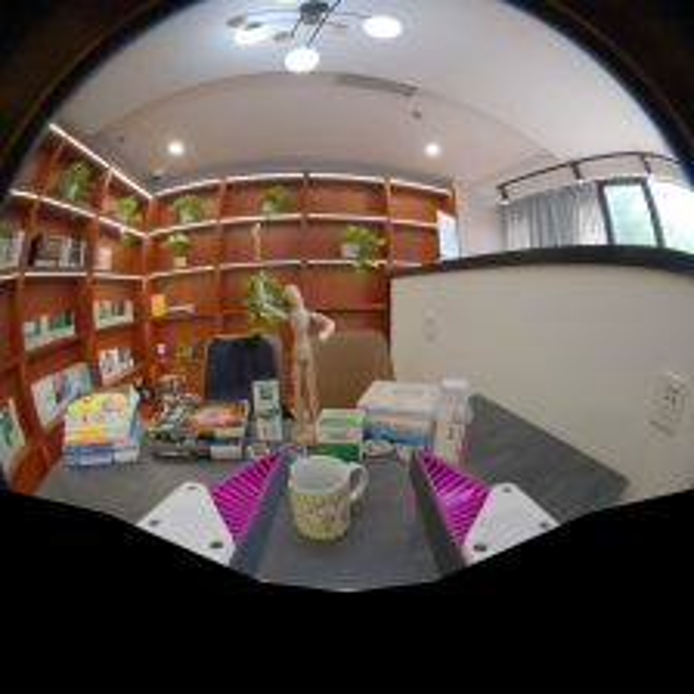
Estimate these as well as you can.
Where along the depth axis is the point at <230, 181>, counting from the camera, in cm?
Looks like 211.4 centimeters.

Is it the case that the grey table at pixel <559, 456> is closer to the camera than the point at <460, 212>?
yes

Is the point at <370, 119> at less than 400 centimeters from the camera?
yes

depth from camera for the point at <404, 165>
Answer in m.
2.328 meters or so.

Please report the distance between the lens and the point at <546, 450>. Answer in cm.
The camera is 42.4 centimeters from the point at <546, 450>.

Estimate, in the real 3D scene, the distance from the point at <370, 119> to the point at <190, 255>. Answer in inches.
84.3 inches or so.

